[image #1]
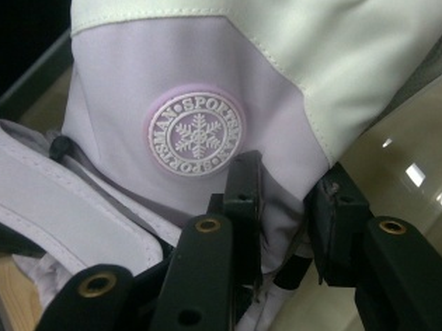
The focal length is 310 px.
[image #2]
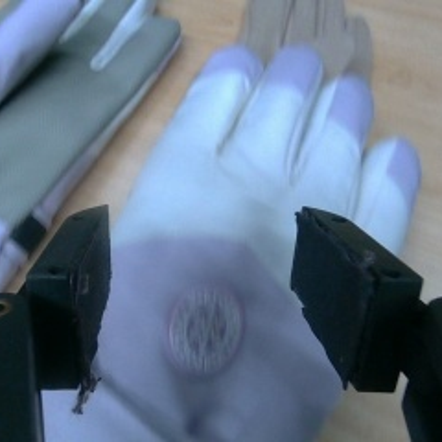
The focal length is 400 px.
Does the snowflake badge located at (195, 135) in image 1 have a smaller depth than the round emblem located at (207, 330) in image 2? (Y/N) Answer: Y
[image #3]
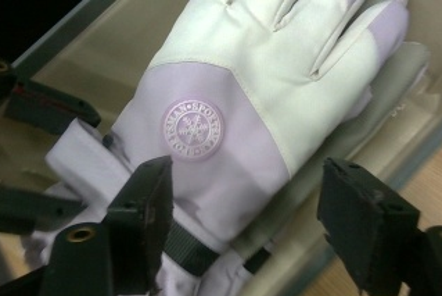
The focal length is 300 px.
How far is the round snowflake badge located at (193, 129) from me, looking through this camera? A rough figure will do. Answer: 14 cm
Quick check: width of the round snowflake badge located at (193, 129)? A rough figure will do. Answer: 3 cm
